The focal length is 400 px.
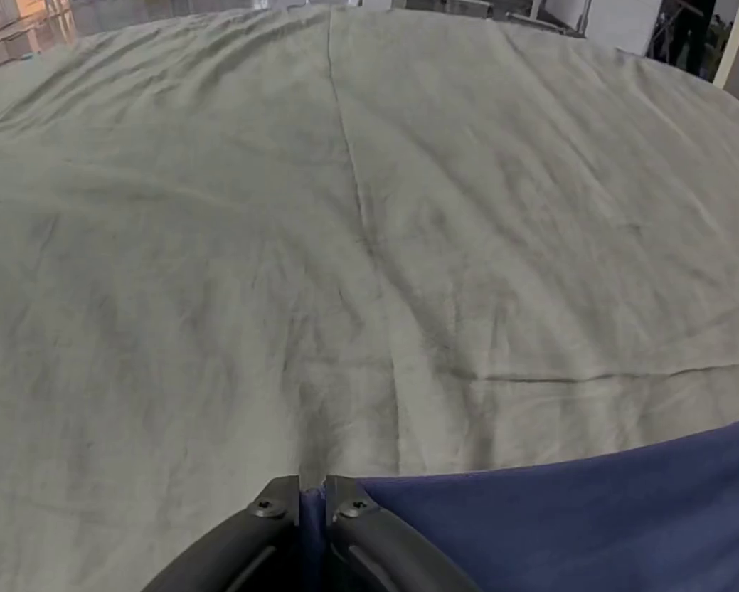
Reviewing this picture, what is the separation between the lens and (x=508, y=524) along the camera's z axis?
121 millimetres

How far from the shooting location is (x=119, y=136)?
294 mm

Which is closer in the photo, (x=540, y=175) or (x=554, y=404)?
(x=554, y=404)

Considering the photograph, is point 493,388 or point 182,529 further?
point 493,388

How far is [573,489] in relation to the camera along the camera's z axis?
0.128 m

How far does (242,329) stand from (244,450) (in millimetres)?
59

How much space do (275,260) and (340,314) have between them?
0.162 feet

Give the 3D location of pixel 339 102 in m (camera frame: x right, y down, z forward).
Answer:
(-0.023, -0.176, 0.343)

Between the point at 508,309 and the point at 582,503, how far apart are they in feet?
0.354

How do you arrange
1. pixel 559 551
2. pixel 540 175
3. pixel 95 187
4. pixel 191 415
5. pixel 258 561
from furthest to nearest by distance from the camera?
pixel 540 175 > pixel 95 187 > pixel 191 415 > pixel 559 551 > pixel 258 561

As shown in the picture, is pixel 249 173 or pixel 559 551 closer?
pixel 559 551

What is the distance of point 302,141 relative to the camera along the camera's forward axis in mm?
295

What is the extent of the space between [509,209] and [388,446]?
0.181 meters

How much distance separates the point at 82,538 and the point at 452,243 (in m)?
0.239

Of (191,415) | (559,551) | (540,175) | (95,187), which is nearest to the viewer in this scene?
(559,551)

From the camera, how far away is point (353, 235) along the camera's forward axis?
232 millimetres

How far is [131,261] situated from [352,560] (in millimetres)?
202

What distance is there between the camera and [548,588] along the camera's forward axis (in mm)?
109

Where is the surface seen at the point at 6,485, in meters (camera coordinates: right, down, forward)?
(-0.160, 0.087, 0.118)

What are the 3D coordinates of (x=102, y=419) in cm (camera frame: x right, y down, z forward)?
(-11.7, 5.5, 14.7)

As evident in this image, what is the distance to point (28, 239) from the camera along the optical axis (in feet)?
0.689

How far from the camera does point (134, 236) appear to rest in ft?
0.713

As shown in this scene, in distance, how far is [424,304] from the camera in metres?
0.205
